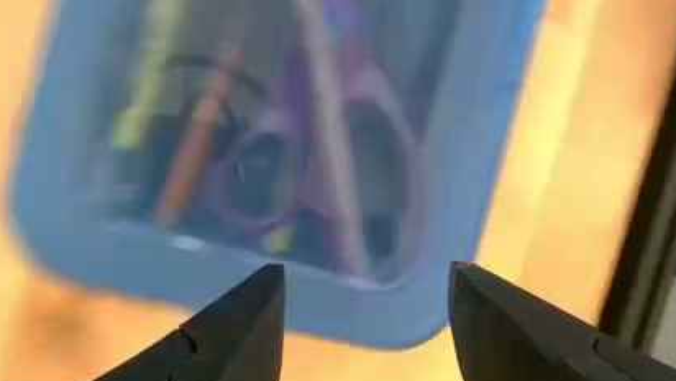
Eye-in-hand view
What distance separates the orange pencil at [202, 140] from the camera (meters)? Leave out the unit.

0.19

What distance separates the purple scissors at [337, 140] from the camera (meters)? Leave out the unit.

0.20

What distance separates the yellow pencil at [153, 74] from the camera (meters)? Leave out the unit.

0.18

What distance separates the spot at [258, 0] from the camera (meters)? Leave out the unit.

0.19

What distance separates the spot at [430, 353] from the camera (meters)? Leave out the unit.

0.22

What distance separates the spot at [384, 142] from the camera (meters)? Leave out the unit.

0.21

